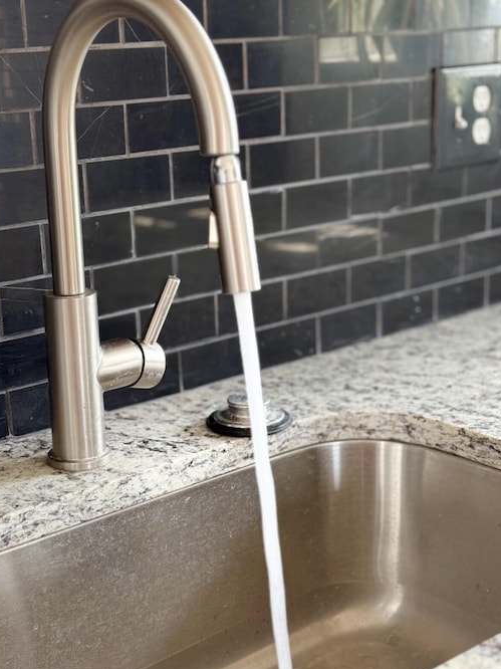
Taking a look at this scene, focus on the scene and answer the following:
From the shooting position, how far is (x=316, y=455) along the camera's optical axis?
1.17 m

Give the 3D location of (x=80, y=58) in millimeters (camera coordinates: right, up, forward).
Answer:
(-147, 239, 938)

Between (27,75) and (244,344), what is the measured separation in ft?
1.33

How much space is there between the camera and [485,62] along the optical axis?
150 centimetres

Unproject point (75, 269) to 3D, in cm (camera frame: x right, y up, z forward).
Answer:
(-16, 6, 98)

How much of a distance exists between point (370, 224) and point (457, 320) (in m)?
0.22

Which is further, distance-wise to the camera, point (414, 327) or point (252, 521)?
point (414, 327)

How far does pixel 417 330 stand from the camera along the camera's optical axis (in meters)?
1.50

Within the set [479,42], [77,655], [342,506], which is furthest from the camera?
[479,42]

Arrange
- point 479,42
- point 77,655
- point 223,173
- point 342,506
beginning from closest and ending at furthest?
point 223,173 < point 77,655 < point 342,506 < point 479,42

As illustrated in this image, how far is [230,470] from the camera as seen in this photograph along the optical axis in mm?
1095

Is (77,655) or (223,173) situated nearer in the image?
(223,173)

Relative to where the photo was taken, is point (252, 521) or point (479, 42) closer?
point (252, 521)

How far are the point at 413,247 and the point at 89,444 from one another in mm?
629

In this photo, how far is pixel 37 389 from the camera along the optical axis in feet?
3.73

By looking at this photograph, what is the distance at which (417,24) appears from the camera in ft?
4.61

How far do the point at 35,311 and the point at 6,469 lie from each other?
0.56 ft

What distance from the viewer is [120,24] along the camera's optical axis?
1.12 metres

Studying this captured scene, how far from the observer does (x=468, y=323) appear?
1.53 meters

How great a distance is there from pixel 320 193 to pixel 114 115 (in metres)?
0.32

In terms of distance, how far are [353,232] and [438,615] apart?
1.68 feet

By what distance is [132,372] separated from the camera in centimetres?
104

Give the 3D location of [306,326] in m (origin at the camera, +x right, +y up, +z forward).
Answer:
(0.07, 0.01, 1.38)
